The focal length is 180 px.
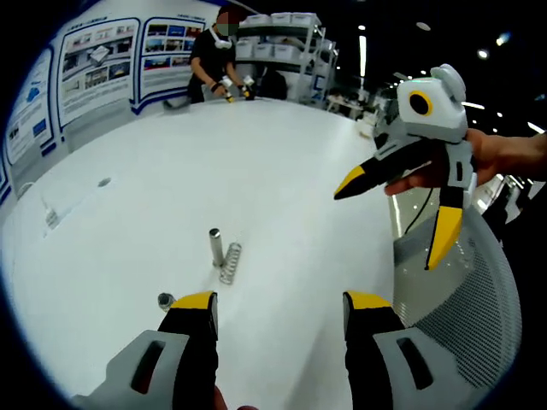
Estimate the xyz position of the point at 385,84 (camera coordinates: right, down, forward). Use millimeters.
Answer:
(3487, -4041, 4070)

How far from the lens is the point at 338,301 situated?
19.0cm

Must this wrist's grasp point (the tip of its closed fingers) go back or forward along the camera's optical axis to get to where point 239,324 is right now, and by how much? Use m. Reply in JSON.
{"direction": "forward", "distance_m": 0.040}

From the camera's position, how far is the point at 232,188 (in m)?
0.33

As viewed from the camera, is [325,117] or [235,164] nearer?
[235,164]

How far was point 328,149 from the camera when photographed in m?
0.58

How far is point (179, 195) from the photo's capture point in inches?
11.29

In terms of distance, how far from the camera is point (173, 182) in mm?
313

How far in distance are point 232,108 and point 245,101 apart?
1.182ft

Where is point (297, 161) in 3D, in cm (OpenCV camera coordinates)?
(5.2, -12.2, 45.4)

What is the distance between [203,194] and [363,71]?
6411 millimetres

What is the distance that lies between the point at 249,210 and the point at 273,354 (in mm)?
210

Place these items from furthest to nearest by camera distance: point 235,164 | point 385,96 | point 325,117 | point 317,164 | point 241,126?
point 385,96 → point 325,117 → point 241,126 → point 317,164 → point 235,164

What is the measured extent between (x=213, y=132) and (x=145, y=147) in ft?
0.77

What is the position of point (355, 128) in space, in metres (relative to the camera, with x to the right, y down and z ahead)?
(0.520, -0.543, 1.051)

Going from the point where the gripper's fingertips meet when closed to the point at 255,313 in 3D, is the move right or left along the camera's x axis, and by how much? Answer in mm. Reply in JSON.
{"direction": "left", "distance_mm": 26}

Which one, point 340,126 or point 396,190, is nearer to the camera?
point 396,190

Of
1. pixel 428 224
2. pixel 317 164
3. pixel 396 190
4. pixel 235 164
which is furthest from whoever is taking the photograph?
pixel 317 164

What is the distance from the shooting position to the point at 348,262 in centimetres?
23.6

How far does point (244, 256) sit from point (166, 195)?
188 millimetres

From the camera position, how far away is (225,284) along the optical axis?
18.8cm

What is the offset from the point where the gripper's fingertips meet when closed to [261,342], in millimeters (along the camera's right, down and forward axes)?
(-19, 73, 28)

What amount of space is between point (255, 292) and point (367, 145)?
836 millimetres

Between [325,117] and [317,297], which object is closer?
[317,297]

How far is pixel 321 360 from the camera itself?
0.435 feet

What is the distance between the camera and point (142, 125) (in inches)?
23.43

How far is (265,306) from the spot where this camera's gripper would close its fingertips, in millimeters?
77
